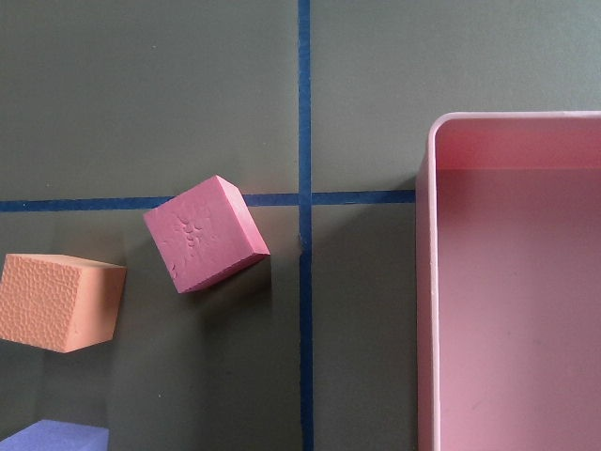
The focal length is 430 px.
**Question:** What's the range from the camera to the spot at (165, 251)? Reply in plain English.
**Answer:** 303mm.

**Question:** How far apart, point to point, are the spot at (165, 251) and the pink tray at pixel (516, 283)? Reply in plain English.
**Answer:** Estimated: 261mm.

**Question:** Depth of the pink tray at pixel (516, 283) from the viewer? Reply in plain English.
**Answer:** Its depth is about 328mm.

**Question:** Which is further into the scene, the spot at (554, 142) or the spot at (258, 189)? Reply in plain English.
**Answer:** the spot at (258, 189)

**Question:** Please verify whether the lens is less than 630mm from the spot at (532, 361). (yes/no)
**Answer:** yes

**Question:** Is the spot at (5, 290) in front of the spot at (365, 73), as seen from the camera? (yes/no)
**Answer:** yes

